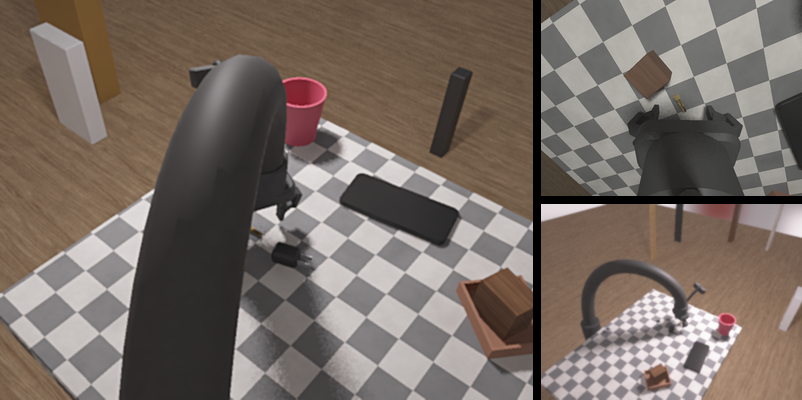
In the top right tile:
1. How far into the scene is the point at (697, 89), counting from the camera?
~191 millimetres.
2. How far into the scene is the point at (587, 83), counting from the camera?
~199 millimetres.
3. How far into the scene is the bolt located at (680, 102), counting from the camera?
~194 millimetres.
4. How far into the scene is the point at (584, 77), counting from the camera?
~195 millimetres.
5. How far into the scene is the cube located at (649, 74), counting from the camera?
~147 millimetres.
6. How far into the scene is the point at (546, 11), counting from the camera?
~951 millimetres.
